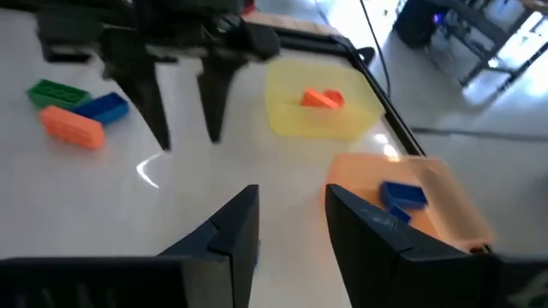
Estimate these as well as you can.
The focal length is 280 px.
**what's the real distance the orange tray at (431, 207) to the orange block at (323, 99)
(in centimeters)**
23.7 cm.

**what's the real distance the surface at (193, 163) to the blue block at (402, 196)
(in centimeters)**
29.2 cm.

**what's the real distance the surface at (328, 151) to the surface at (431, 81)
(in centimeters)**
275.5 cm.

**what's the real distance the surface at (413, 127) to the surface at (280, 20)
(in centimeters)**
174.2 cm.

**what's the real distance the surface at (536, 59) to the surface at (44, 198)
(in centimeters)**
391.9 cm.

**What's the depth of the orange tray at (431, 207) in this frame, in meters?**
0.407 m.

